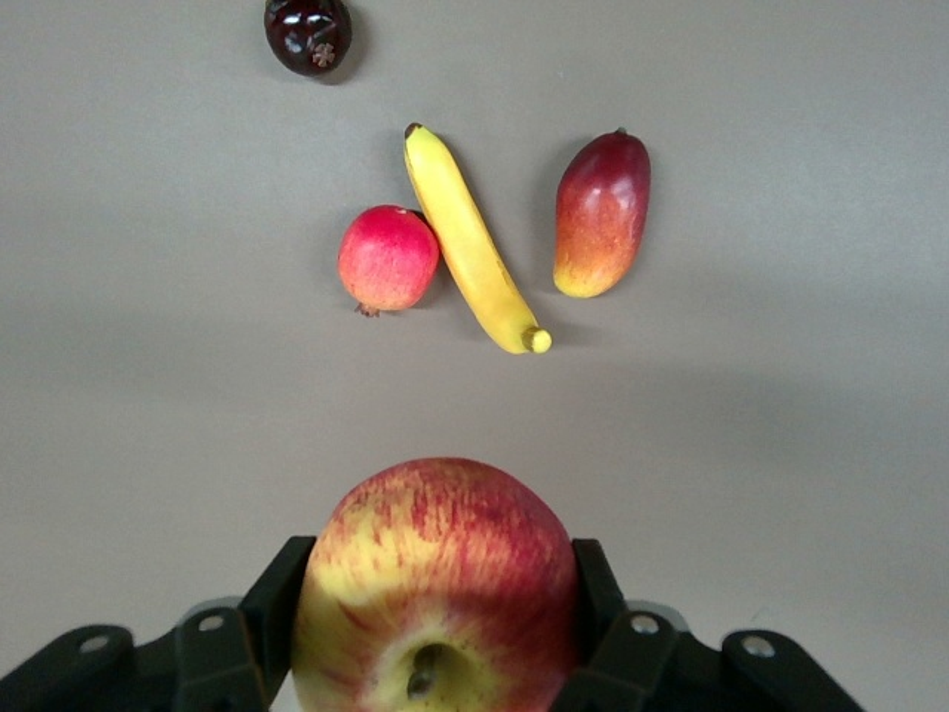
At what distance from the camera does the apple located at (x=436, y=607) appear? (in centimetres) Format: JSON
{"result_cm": 12.5}
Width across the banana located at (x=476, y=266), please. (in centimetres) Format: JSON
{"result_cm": 4.0}
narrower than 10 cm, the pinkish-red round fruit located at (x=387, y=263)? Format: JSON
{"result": true}
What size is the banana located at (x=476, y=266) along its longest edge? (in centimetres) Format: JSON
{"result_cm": 18.3}
